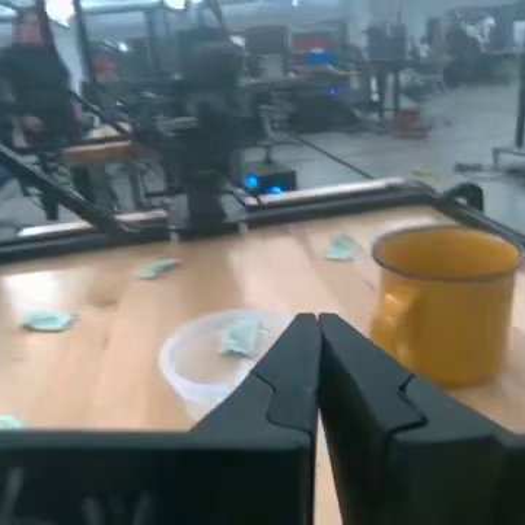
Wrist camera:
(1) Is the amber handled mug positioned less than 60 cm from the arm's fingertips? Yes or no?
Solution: yes
